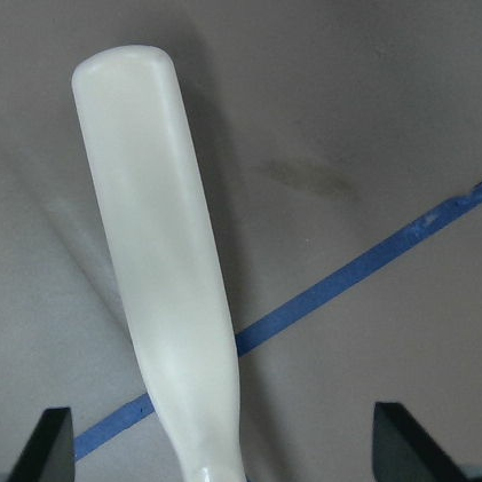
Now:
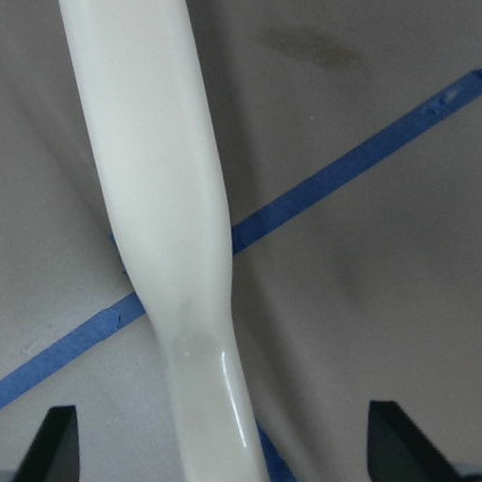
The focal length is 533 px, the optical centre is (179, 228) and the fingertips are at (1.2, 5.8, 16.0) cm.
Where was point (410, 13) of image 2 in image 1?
[394, 147]
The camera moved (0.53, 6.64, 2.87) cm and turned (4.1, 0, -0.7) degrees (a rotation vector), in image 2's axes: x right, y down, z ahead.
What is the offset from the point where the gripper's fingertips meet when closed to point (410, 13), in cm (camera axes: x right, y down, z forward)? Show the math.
Match in image 1: (394, 147)
Lens distortion: small
With the camera's turn undone = (394, 147) rotated by (-4.1, 0, 0.7) degrees = (393, 188)
Disparity in y = 188 - 13 = 175 px
Pixels from centre = 188 - 228 = -40 px
Depth = (focal length * move down - pixels from centre * move ahead) / disparity = (533 * 6.64 - (-40) * 2.87) / 175 = (3539.12 - (-114.8)) / 175 = 3653.92 / 175 = 20.9 cm
Right of the camera = (x - centre x) * depth / focal length = (410 - 179) * 20.9 / 533 = 9.1 cm
Down from the camera = (y - centre y) * depth / focal length = (13 - 228) * 20.9 / 533 = -8.4 cm
From the fingertips = (right, down, depth) - fingertips = (9.1, -8.4, 20.9) - (1.2, 5.8, 16.0) = (7.9, -14.2, 4.9) cm
Would the fingertips close on that exact spot? no
